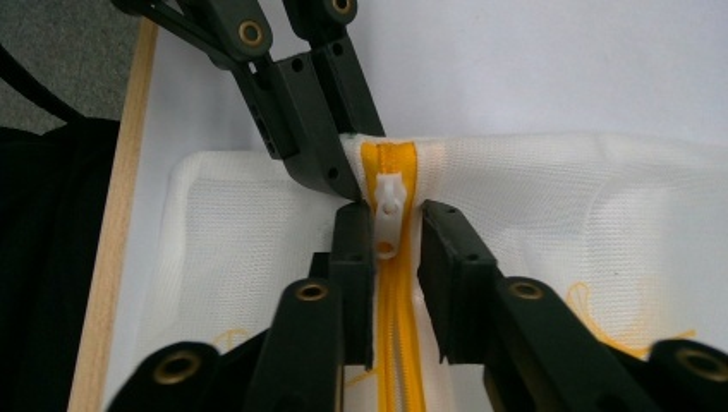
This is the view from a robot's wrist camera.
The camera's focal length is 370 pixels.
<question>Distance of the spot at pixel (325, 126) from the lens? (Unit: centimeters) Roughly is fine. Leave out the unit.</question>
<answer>9</answer>
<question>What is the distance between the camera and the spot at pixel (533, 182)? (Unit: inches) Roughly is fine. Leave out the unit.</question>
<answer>5</answer>
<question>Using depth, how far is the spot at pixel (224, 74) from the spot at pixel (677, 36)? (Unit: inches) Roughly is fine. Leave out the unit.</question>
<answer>10</answer>
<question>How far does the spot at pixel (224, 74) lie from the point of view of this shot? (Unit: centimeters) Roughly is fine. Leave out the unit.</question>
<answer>15</answer>
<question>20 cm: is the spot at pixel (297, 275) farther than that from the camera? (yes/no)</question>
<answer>No</answer>
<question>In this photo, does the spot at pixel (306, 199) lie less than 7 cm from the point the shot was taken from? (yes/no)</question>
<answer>No</answer>
